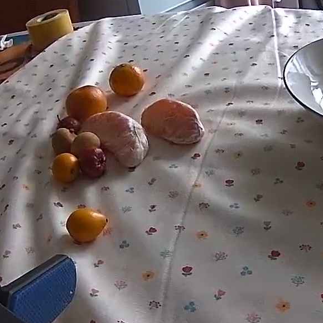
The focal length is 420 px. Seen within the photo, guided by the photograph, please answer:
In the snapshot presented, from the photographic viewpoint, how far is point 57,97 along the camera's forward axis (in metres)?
0.512

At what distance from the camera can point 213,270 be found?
0.840ft

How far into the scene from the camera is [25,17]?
4.070 feet

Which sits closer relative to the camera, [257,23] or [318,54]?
[318,54]

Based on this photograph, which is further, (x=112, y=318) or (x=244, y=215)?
(x=244, y=215)

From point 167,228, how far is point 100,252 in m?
0.051

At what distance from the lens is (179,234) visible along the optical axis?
0.287 meters

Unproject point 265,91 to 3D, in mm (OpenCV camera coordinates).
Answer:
(106, -72, 414)

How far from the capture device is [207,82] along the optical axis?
0.460 meters

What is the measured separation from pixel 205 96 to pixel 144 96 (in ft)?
0.238

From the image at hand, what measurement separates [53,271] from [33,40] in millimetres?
659

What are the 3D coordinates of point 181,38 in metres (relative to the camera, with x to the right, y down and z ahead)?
(0.027, -0.178, 0.586)

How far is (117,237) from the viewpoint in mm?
299

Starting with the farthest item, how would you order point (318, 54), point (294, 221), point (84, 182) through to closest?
point (318, 54)
point (84, 182)
point (294, 221)

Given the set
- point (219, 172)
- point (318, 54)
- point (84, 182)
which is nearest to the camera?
point (219, 172)

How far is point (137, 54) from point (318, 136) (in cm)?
30.8

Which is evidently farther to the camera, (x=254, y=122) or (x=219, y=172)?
(x=254, y=122)

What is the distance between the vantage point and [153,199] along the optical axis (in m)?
0.323

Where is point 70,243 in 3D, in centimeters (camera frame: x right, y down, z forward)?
(-6.8, 6.0, 30.0)

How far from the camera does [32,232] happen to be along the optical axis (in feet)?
1.053

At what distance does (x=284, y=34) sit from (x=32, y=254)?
42.2cm

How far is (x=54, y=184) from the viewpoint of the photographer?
0.362 metres

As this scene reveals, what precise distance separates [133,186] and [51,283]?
0.224 metres
